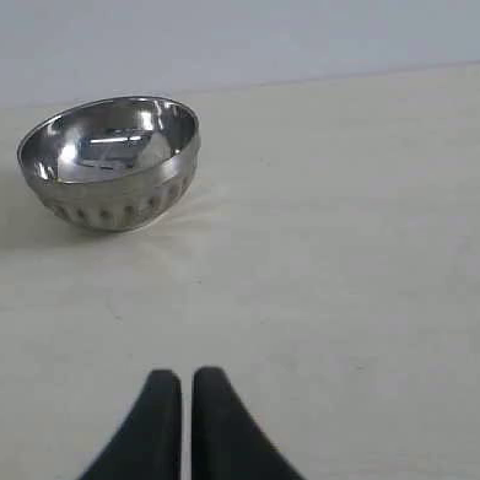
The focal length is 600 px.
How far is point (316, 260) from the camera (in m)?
0.407
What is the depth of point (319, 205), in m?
0.459
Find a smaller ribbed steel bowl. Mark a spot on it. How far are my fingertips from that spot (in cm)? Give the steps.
Where the fingertips would meet: pixel (187, 411), depth ≈ 12.0 cm
Smaller ribbed steel bowl: pixel (112, 161), depth ≈ 48.0 cm
Forward = object depth - fingertip depth = 48.0 - 12.0 = 36.0 cm
Right of the fingertips ≈ -6.1 cm
Down from the fingertips ≈ -10.3 cm
Distance = √(forward² + right² + down²) = √(36.0² + (-6.1)² + (-10.3)²) = 37.9 cm
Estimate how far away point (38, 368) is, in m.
0.359
